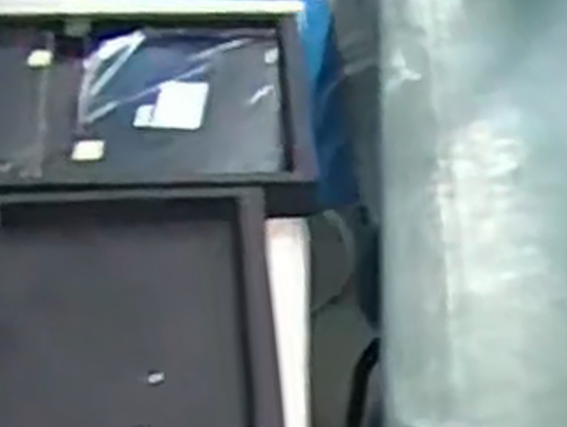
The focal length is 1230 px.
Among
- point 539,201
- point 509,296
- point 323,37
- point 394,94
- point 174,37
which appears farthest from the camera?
point 323,37

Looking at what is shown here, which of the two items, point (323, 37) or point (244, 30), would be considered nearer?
point (244, 30)

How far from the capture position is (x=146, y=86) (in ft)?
3.537

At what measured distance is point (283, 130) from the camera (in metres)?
1.030

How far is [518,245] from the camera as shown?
75.7cm

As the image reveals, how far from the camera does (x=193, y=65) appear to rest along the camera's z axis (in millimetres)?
1092

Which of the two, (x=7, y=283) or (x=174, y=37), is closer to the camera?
(x=7, y=283)

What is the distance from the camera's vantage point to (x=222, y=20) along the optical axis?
1.135 metres

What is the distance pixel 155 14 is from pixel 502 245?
1.640 ft

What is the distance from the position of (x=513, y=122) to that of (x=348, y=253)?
0.853 m

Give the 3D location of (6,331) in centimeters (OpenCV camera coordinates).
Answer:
(-19.3, 8.2, 85.3)

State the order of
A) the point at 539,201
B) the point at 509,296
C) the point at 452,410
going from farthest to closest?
the point at 539,201 > the point at 509,296 > the point at 452,410

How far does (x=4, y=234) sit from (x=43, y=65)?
0.229m

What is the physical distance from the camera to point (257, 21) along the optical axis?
1.132 meters

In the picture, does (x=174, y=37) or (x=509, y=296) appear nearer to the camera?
(x=509, y=296)

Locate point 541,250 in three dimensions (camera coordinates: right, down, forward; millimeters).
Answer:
(158, 23, 753)

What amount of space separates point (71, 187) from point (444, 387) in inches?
15.28

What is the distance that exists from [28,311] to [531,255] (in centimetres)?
35.1

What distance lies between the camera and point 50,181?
3.060 ft

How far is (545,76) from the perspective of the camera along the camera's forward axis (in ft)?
3.036

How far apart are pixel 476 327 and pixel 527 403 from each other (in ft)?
0.208

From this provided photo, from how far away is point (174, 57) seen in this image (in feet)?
3.591

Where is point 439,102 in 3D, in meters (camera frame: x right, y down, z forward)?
(0.111, -0.078, 0.876)
